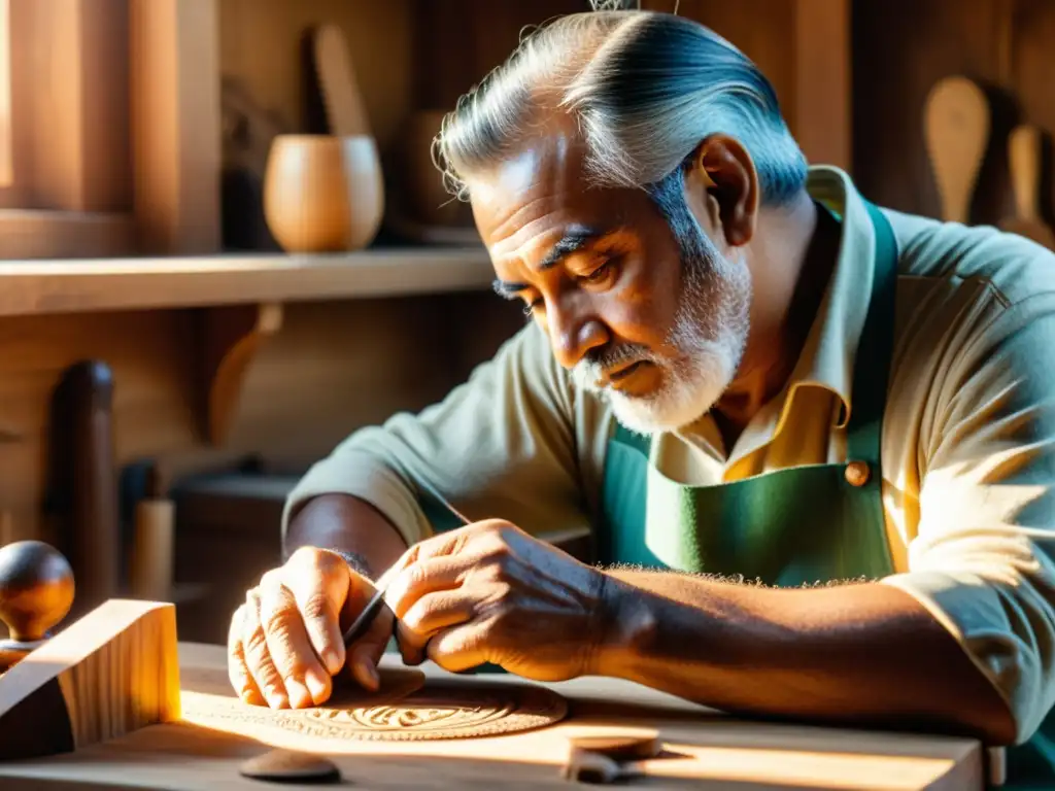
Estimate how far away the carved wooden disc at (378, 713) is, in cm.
153.4
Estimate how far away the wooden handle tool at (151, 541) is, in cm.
256.4
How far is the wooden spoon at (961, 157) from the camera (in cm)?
294.1
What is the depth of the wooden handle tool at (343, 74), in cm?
307.8
